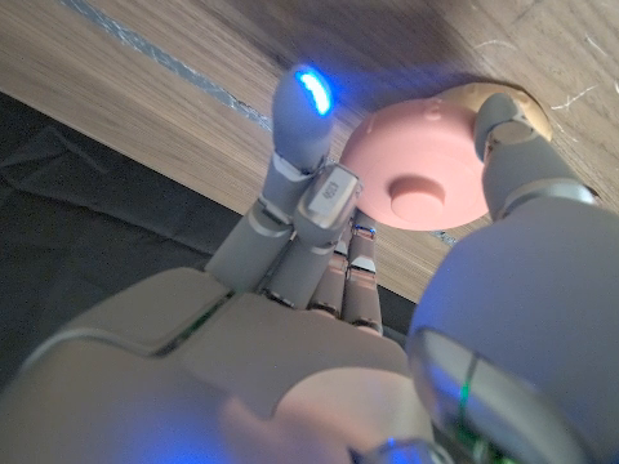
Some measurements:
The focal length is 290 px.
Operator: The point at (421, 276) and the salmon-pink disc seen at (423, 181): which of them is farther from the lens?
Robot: The point at (421, 276), by depth.
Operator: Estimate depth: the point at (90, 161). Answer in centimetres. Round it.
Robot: 47 centimetres from the camera.
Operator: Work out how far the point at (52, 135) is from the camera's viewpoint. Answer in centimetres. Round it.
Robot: Somewhere near 46 centimetres.
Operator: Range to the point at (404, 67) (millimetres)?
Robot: 169 millimetres.
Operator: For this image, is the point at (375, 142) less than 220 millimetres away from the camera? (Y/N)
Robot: Y
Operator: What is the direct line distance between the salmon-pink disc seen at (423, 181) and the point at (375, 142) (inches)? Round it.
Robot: They're about 1 inch apart.
